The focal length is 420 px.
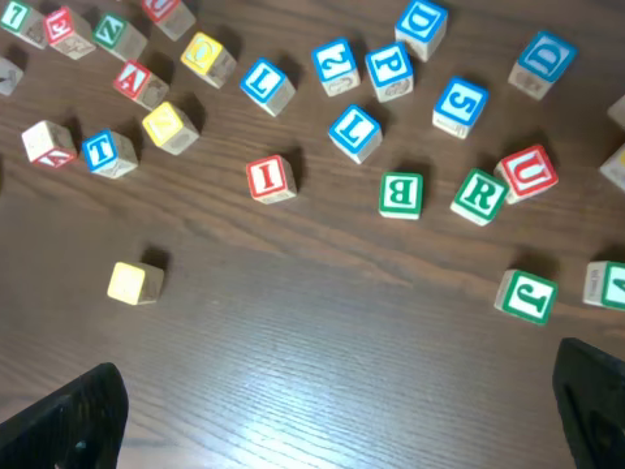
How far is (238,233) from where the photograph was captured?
1.221ft

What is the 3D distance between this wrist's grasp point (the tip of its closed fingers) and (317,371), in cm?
26.2

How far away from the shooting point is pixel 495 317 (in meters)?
0.316

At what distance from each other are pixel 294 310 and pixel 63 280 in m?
0.234

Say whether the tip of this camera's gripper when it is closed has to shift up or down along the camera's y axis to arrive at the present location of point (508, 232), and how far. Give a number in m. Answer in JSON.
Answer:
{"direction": "up", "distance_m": 0.036}

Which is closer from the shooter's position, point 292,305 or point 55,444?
point 55,444

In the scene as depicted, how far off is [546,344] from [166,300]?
1.035ft

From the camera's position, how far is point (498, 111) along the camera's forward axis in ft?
1.076

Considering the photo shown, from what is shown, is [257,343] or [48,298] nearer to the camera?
[257,343]

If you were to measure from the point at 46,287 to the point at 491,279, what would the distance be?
1.341ft

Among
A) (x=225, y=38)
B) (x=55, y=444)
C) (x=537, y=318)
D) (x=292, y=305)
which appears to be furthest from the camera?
(x=225, y=38)

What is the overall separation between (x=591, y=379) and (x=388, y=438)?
28.0 cm

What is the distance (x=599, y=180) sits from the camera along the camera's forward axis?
0.306 meters

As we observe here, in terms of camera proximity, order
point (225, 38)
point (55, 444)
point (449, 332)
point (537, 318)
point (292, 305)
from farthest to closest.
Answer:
point (225, 38) > point (292, 305) > point (449, 332) > point (537, 318) > point (55, 444)

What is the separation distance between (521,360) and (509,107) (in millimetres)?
195

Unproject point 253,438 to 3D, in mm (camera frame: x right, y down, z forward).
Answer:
(-49, 170, 353)

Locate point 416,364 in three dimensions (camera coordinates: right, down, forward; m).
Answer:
(0.081, 0.101, 0.327)

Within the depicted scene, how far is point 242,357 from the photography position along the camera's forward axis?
1.187ft

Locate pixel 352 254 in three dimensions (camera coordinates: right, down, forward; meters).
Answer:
(0.033, 0.017, 0.347)

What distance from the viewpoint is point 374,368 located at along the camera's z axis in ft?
1.098

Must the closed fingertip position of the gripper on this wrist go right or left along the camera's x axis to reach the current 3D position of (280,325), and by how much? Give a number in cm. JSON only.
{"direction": "left", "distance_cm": 2.9}

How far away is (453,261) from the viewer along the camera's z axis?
32.7 centimetres

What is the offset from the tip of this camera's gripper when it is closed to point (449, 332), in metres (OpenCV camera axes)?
(0.104, 0.042, 0.228)

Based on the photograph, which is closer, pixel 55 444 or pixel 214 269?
pixel 55 444

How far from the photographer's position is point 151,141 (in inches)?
15.84

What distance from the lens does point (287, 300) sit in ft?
1.170

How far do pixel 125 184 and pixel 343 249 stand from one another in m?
0.219
